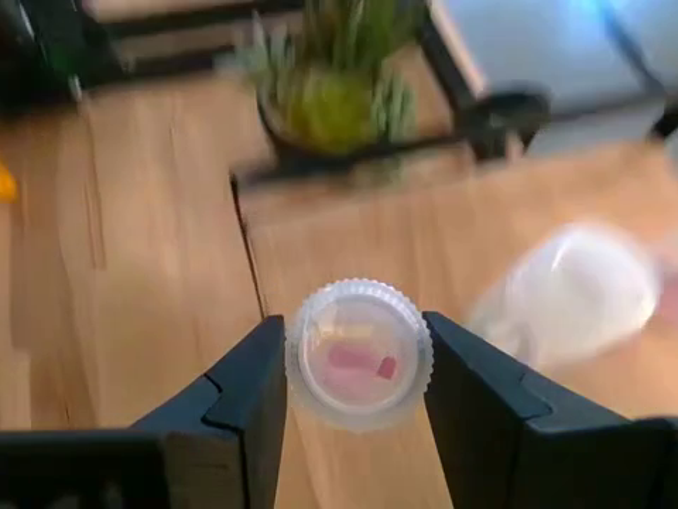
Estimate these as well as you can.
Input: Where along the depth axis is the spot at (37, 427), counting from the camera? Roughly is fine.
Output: approx. 27 centimeters
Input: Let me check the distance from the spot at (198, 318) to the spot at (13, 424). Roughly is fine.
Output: approx. 13 centimeters
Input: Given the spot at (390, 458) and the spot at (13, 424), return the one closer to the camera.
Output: the spot at (390, 458)
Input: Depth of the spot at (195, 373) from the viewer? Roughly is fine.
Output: approx. 30 centimeters
